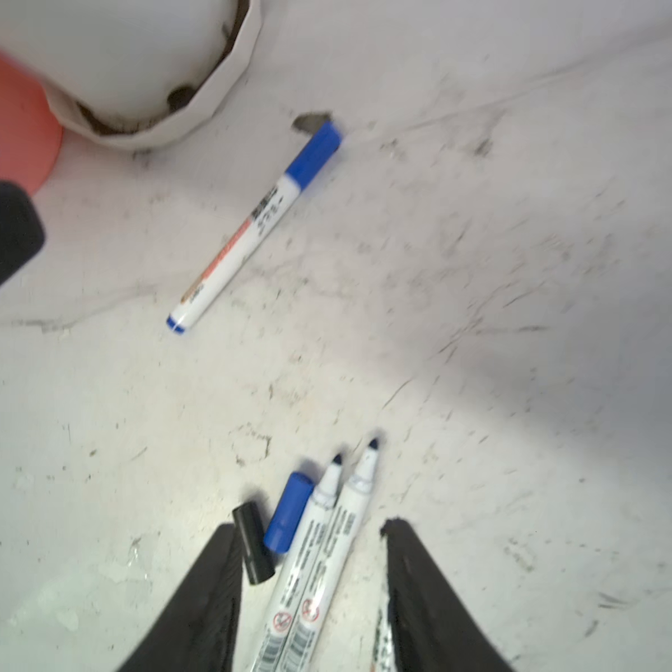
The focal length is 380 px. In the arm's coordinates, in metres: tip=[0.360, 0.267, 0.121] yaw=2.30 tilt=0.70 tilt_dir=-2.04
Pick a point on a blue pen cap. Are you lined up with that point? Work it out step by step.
Blue pen cap: at (298, 488)
Spot straight below the gripper: (364, 477)
Error right in the image: about -0.034 m
Error up in the image: about -0.006 m
Image right, in the arm's axes = (cos(yaw), sin(yaw)) = (cos(2.30), sin(2.30)) = (-0.666, 0.746)
Image up, in the arm's axes = (-sin(yaw), cos(yaw)) = (-0.746, -0.666)
Move = error right * image right + error up * image up = -0.034 * (-0.666, 0.746) + (-0.006) * (-0.746, -0.666) = (0.027, -0.021) m
Goal = tip + move = (0.360, 0.267) + (0.027, -0.021) = (0.387, 0.246) m
Distance to move = sqrt(0.027^2 + (-0.021)^2) = 0.034 m
Lined up (within 0.02 m)? 0.034 >= 0.02, so no
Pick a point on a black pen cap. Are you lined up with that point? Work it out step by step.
Black pen cap: at (245, 514)
Spot straight below the gripper: (364, 477)
Error right in the image: about -0.062 m
Error up in the image: about -0.020 m
Image right, in the arm's axes = (cos(yaw), sin(yaw)) = (cos(2.30), sin(2.30)) = (-0.666, 0.746)
Image up, in the arm's axes = (-sin(yaw), cos(yaw)) = (-0.746, -0.666)
Move = error right * image right + error up * image up = -0.062 * (-0.666, 0.746) + (-0.020) * (-0.746, -0.666) = (0.056, -0.033) m
Goal = tip + move = (0.360, 0.267) + (0.056, -0.033) = (0.416, 0.234) m
Distance to move = sqrt(0.056^2 + (-0.033)^2) = 0.065 m
Lined up (within 0.02 m)? 0.065 >= 0.02, so no
